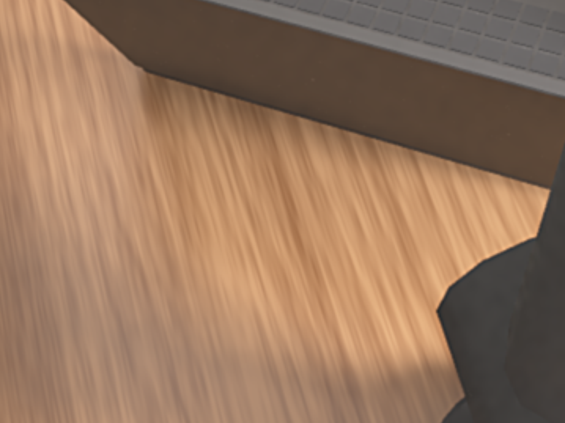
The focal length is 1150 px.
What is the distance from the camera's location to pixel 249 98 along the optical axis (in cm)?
80.3

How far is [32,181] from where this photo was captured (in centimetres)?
79.5

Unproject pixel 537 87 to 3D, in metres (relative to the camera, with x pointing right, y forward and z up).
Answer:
(0.121, 0.553, 0.059)

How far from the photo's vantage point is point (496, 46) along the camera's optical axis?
803 millimetres

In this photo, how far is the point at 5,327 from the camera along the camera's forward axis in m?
0.740

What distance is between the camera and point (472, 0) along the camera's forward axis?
0.825 meters

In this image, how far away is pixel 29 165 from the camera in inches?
31.59

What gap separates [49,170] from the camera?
31.45 inches

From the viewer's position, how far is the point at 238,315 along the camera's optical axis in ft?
2.395

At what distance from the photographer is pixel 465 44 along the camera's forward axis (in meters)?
0.806
